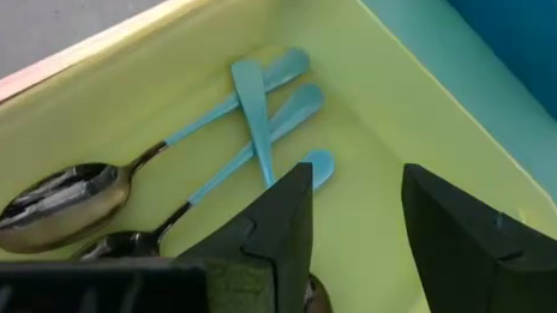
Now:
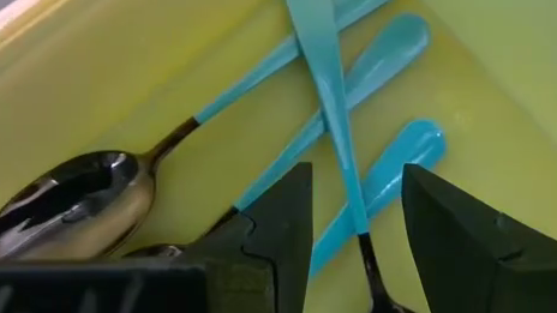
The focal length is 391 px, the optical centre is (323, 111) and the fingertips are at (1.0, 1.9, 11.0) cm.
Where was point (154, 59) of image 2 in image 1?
[142, 98]
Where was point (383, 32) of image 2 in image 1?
[295, 95]
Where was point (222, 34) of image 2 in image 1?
[187, 88]
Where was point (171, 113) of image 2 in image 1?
[144, 139]
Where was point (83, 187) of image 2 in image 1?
[79, 184]
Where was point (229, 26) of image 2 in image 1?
[193, 84]
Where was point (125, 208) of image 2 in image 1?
[108, 198]
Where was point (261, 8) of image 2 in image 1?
[213, 76]
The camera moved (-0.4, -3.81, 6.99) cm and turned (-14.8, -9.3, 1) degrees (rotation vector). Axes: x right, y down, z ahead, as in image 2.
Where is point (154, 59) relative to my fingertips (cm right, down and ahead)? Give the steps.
In image 1: (142, 98)
Lens distortion: small
Without the rotation = (142, 98) rotated by (14.8, 9.3, -1) degrees = (208, 0)
Shift in y = 0 - 59 = -59 px
Pixels from centre = 0 - 111 = -111 px
Depth = (focal length * move down - pixels from centre * move ahead) / shift = (391 * (-3.81) - (-111) * 6.99) / (-59) = (-1489.71 - (-775.89)) / (-59) = -713.82 / (-59) = 12.1 cm
Right of the camera = (x - centre x) * depth / focal length = (154 - 323) * 12.1 / 391 = -5.2 cm
Down from the camera = (y - centre y) * depth / focal length = (59 - 111) * 12.1 / 391 = -1.6 cm
From the fingertips = (right, down, depth) - fingertips = (-5.2, -1.6, 12.1) - (1.0, 1.9, 11.0) = (-6.2, -3.5, 1.1) cm
Would closing now pinch that exact spot? no
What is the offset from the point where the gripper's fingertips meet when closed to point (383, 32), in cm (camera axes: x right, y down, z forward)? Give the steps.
In image 1: (295, 95)
Lens distortion: small
Without the rotation = (295, 95) rotated by (14.8, 9.3, -1) degrees = (358, -10)
Shift in y = -10 - 32 = -42 px
Pixels from centre = -10 - 111 = -121 px
Depth = (focal length * move down - pixels from centre * move ahead) / shift = (391 * (-3.81) - (-121) * 6.99) / (-42) = (-1489.71 - (-845.79)) / (-42) = -643.92 / (-42) = 15.3 cm
Right of the camera = (x - centre x) * depth / focal length = (383 - 323) * 15.3 / 391 = 2.3 cm
Down from the camera = (y - centre y) * depth / focal length = (32 - 111) * 15.3 / 391 = -3.1 cm
From the fingertips = (right, down, depth) - fingertips = (2.3, -3.1, 15.3) - (1.0, 1.9, 11.0) = (1.3, -5.0, 4.3) cm
Would closing now pinch that exact spot? no
